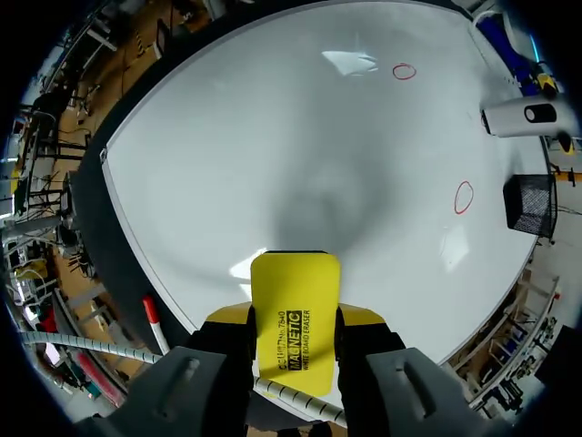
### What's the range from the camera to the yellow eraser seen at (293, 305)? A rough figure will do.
Roughly 0.09 m.

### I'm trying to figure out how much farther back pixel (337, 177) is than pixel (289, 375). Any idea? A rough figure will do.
Around 0.07 m, I think.

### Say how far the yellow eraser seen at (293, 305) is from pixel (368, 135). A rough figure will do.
My estimate is 0.15 m.

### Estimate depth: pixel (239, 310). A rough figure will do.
It's about 0.09 m away.

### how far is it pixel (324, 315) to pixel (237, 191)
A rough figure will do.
Looks like 0.12 m.

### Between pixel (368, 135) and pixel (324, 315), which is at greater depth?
Pixel (368, 135) is the farther one.

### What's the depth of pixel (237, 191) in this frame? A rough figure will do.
Its depth is about 0.16 m.

